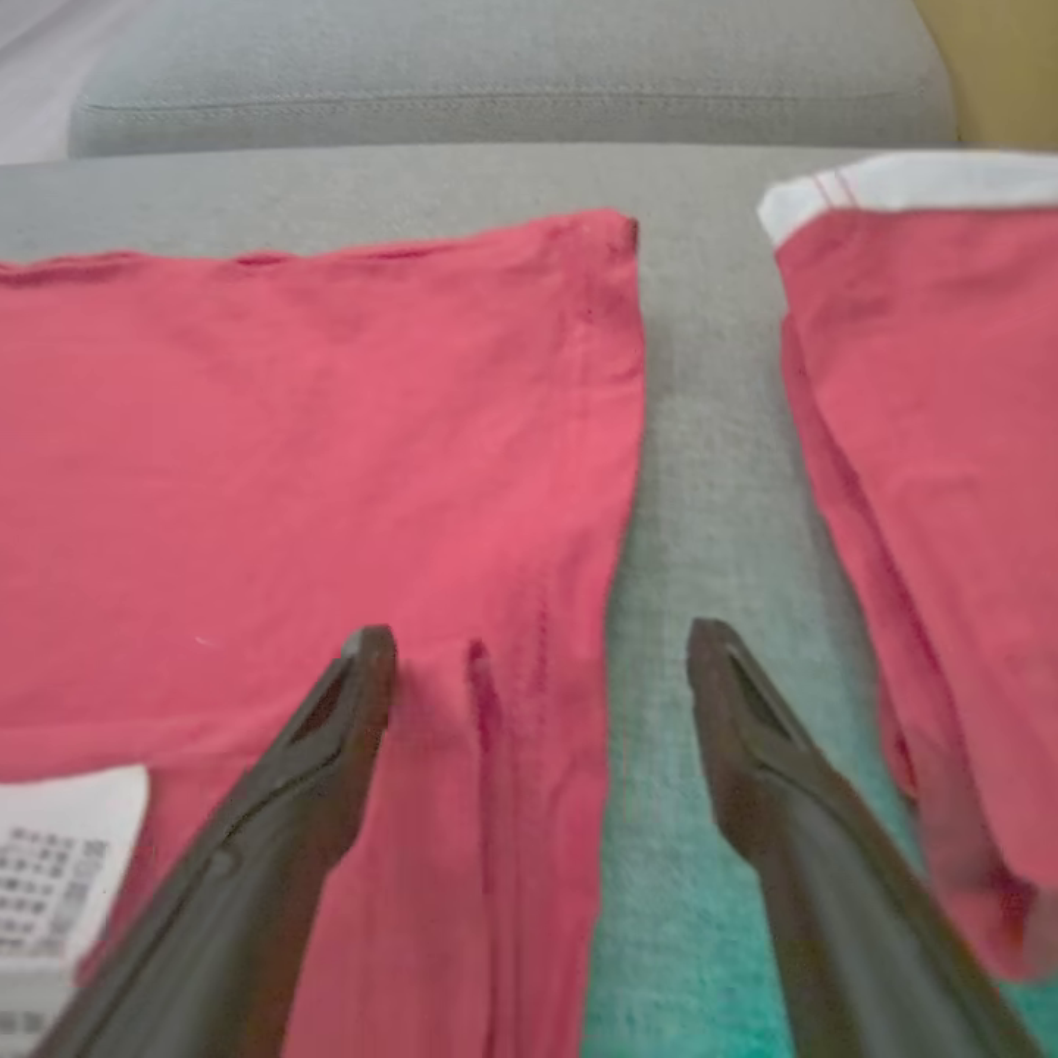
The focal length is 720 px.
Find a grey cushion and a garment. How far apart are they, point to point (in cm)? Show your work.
Grey cushion: pixel (225, 75), depth ≈ 40.6 cm
Garment: pixel (22, 504), depth ≈ 14.8 cm
Difference across the image ≈ 28.4 cm
Depth difference = 40.6 − 14.8 = 25.8 cm
Distance = √(difference across the image² + depth difference²) = √(28.4² + 25.8²) = 38.4 cm
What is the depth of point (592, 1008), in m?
0.098
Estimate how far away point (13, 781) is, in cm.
11.0
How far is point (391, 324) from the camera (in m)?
0.173
